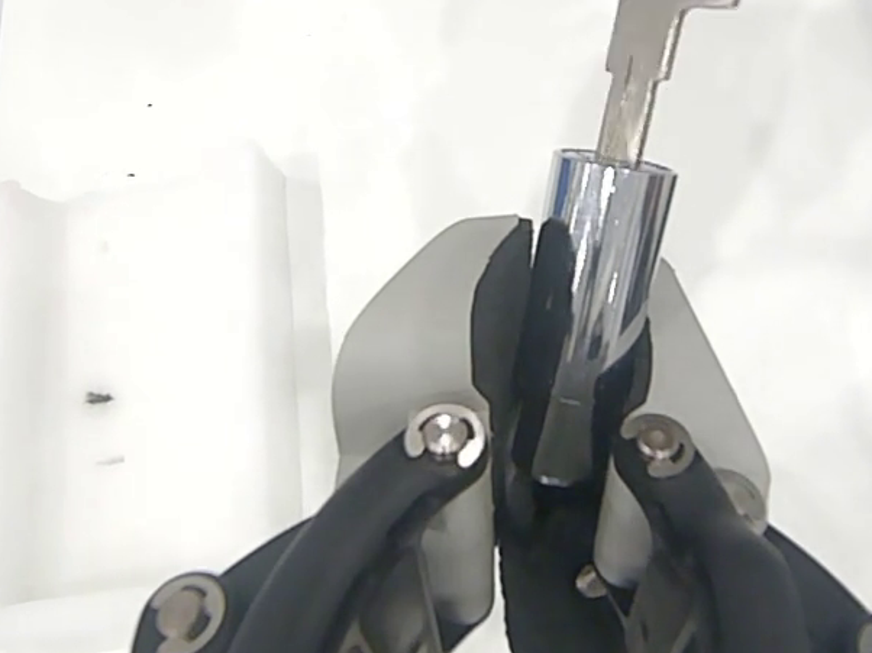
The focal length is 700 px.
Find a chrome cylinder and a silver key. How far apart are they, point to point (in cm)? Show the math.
Chrome cylinder: at (613, 207), depth ~ 10.4 cm
Silver key: at (651, 10), depth ~ 10.3 cm
Difference across the image ~ 3.0 cm
Depth difference = 10.4 - 10.3 = 0.1 cm
Total distance = sqrt(difference across the image**2 + depth difference**2) = sqrt(3.0**2 + 0.1**2) = 3.0 cm
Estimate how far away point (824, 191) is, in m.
0.412
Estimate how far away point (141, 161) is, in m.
0.449
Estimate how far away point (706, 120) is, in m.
0.434
